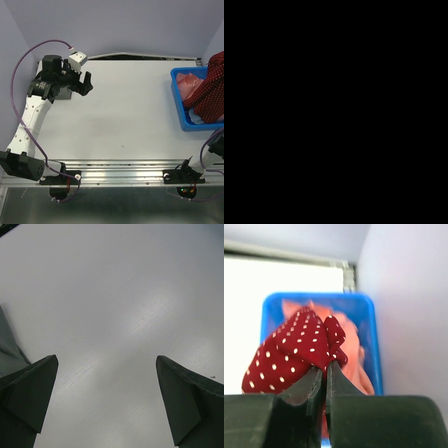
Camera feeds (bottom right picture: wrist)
- Quick one: depth of the blue bin at x=272, y=313? Reply in plain English.
- Roughly 19.6 in.
- Compare the depth of the point at x=358, y=364 and the red skirt at x=291, y=355. Which is farther? Reply in plain English.
- It's the point at x=358, y=364.
- How far away from the viewer does the point at x=379, y=319 sit? Reply in plain English.
- Roughly 19.8 in from the viewpoint.
- What's the camera's distance to the point at x=421, y=407? Reply in plain English.
- I'd say 1.3 in.
- Find the distance between the point at x=225, y=359 and the camera. Reply in plain English.
- Somewhere near 22.0 in.
- How far does the camera sit from the point at x=394, y=263? Reply in plain English.
- 16.1 in from the camera.
- How far away from the viewer does the point at x=311, y=257 sit? Reply in plain English.
- Its depth is about 26.3 in.
- Tell me how far into the scene the point at x=268, y=351 sits, measured from the camera. Reply in plain English.
- Estimated at 5.4 in.
